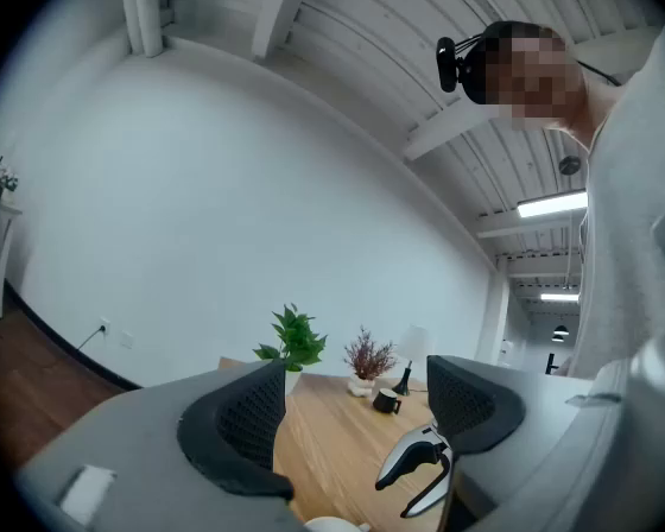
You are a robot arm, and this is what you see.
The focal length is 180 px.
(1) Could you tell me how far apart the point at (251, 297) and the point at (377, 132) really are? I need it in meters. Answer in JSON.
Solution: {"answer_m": 1.79}
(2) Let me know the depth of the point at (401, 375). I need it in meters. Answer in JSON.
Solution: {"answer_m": 1.58}
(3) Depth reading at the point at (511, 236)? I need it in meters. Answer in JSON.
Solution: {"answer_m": 2.07}
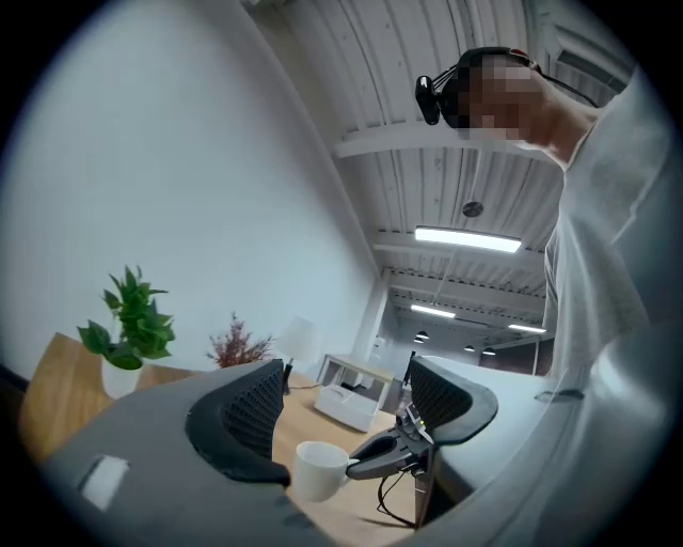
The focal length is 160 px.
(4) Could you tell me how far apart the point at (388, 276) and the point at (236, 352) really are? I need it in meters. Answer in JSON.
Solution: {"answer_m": 3.46}
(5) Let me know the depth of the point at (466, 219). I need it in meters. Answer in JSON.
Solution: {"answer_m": 1.74}
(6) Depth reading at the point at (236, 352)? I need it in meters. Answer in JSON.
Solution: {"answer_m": 0.43}
